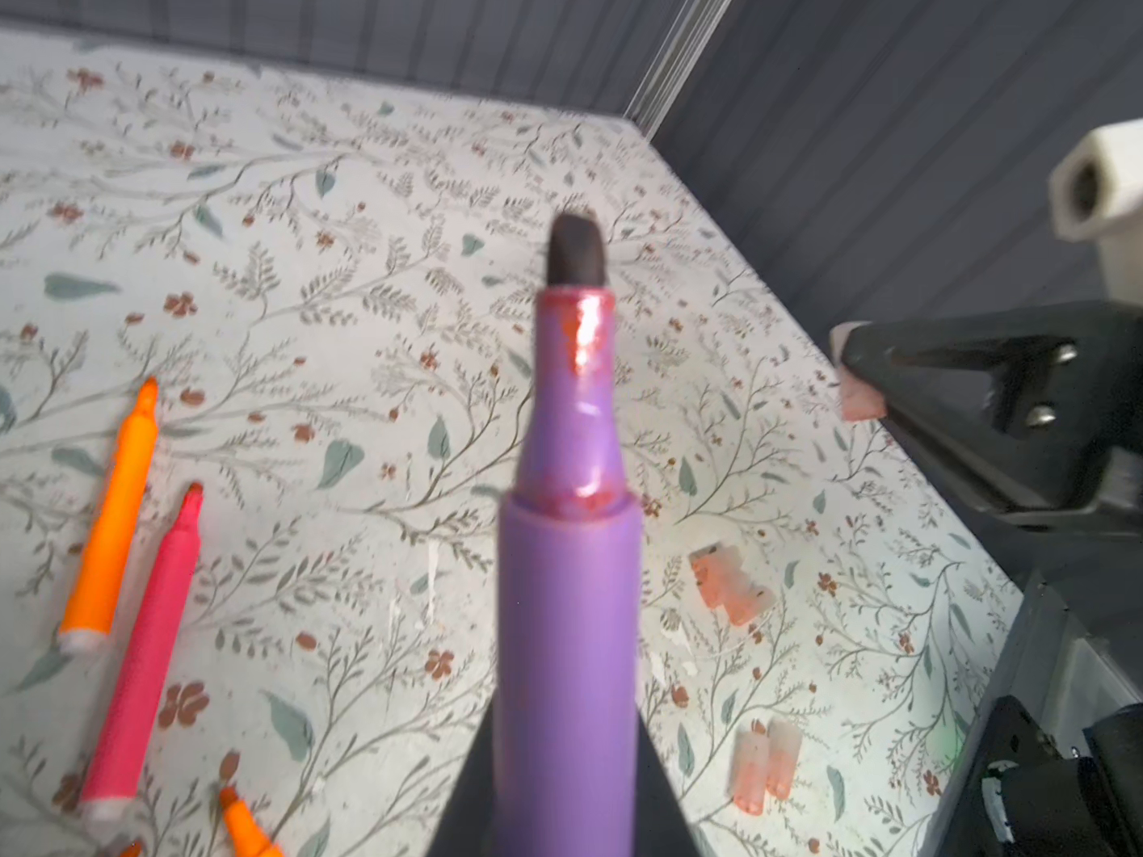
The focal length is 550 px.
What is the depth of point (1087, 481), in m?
0.167
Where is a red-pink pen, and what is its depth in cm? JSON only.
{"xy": [139, 684], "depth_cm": 20.6}
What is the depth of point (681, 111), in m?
0.783
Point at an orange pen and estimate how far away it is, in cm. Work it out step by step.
Pixel: (96, 594)
Endpoints: (77, 653), (158, 388)
Span in the image = √((158 - 77)² + (653 - 388)²) = 277 px
Actual span ≈ 11.6 cm
Distance from the camera = focal length · actual span / span in the image = 550 · 11.6 / 277 = 23.0 cm
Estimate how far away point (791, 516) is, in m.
0.451
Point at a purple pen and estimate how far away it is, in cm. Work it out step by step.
Pixel: (569, 516)
Endpoints: (498, 551), (641, 555)
Span in the image = √((641 - 498)² + (555 - 551)²) = 143 px
Actual span ≈ 1.4 cm
Distance from the camera = focal length · actual span / span in the image = 550 · 1.4 / 143 = 5.4 cm
